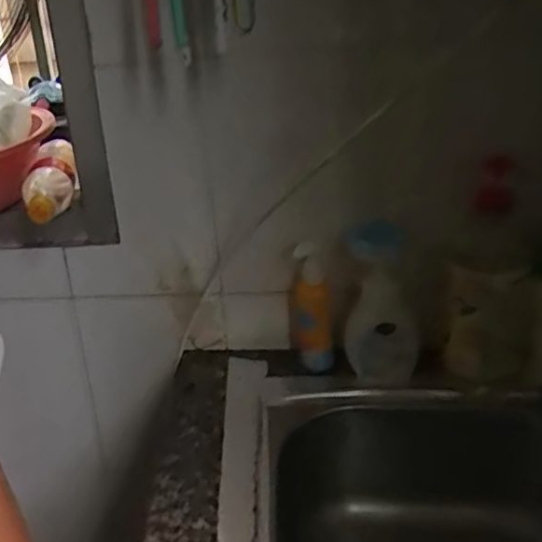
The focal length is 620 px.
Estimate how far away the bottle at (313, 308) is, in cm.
73.6
